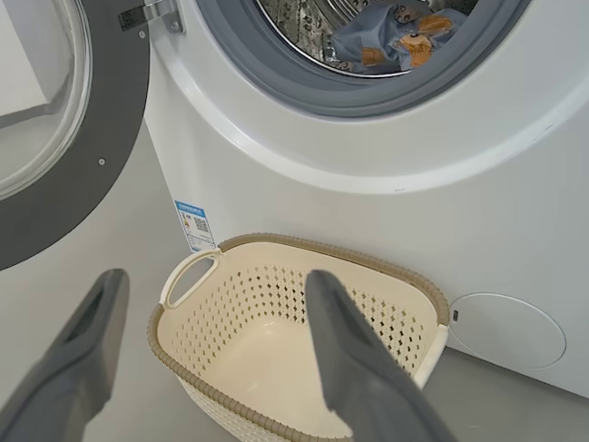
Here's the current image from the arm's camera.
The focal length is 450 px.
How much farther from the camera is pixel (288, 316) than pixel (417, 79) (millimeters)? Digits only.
196
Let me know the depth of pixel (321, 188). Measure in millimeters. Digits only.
480
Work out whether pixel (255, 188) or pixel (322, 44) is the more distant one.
pixel (322, 44)
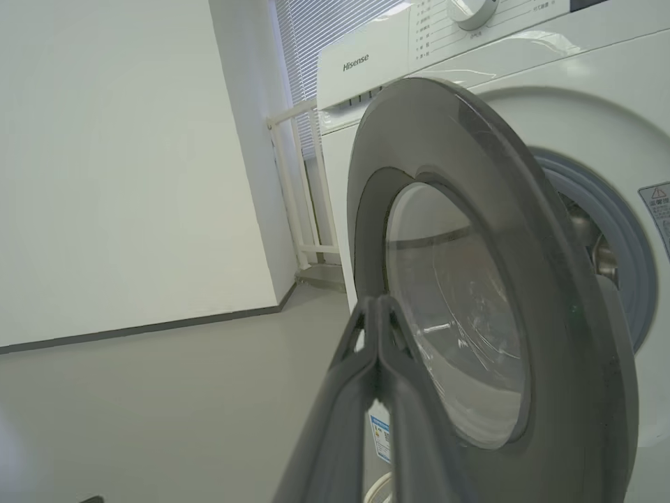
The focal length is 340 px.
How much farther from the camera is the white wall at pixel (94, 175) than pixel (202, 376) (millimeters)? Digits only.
351
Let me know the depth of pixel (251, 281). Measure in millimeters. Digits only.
1601
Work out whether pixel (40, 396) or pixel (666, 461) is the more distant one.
pixel (40, 396)
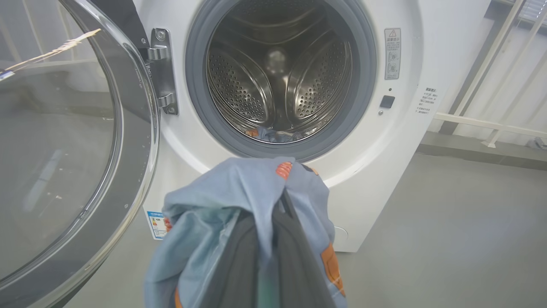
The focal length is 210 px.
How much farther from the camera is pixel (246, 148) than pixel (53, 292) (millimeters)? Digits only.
263
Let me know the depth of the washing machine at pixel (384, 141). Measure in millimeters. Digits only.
401
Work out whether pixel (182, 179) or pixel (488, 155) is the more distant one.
pixel (488, 155)
